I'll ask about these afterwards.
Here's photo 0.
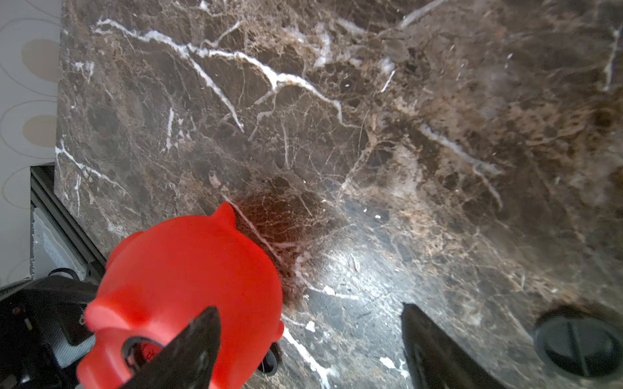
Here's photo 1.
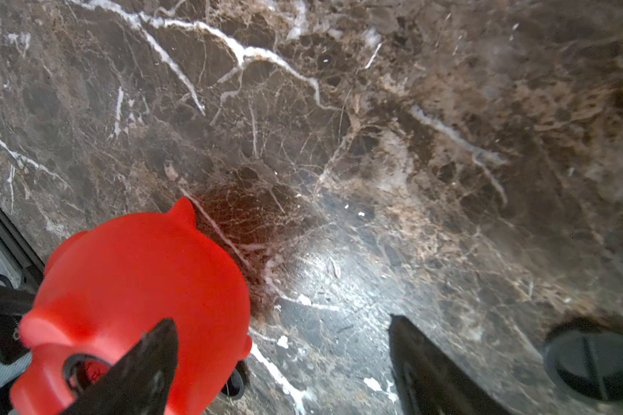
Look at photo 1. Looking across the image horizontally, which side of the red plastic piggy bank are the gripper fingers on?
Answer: Right
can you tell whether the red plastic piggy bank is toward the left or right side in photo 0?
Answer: Left
